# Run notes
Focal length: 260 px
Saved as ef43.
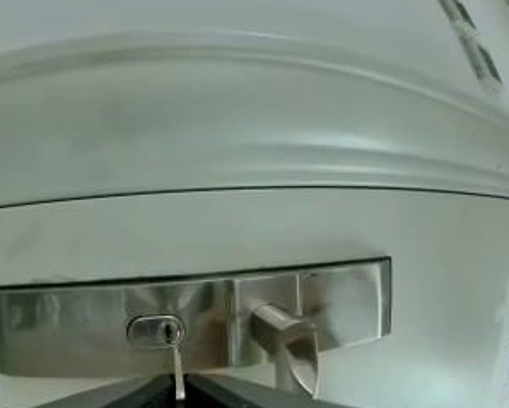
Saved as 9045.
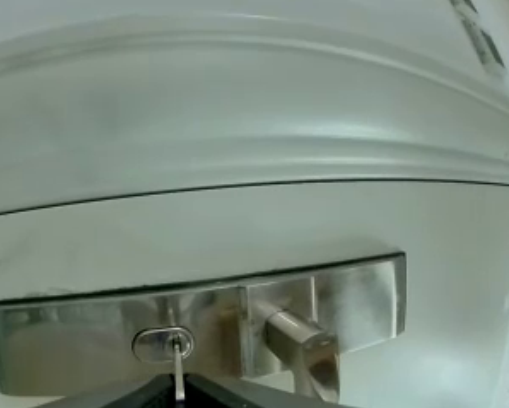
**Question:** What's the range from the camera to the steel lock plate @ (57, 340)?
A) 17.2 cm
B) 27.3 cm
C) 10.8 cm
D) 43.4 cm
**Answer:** C

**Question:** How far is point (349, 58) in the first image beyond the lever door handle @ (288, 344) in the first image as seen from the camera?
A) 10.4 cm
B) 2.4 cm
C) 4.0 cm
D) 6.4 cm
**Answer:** A

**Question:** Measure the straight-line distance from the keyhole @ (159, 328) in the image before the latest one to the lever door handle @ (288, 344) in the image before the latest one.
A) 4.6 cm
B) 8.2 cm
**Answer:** B

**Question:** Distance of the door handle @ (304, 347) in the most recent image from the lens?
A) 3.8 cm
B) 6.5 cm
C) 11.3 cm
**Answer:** C

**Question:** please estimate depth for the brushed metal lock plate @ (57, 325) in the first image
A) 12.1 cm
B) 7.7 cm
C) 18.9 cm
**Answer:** A

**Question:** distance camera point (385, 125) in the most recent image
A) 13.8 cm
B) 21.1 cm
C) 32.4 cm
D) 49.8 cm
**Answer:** B

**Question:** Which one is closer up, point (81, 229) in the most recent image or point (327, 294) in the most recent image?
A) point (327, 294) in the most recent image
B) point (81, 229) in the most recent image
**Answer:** B

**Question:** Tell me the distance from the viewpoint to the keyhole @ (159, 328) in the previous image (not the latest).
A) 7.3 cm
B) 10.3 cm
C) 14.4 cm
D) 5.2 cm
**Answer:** C

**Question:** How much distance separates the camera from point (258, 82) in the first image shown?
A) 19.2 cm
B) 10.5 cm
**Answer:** A

